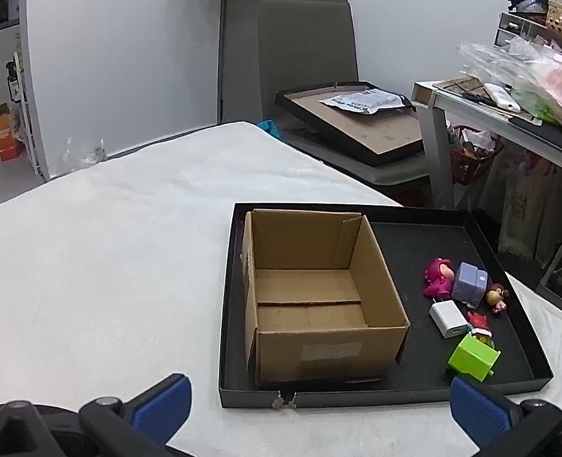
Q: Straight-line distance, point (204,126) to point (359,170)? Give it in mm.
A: The Euclidean distance from point (204,126) to point (359,170) measures 1329 mm.
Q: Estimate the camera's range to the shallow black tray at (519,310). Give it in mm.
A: The camera sees the shallow black tray at (519,310) at a depth of 504 mm.
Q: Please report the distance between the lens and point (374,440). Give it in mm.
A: Point (374,440) lies at roughly 371 mm from the camera.
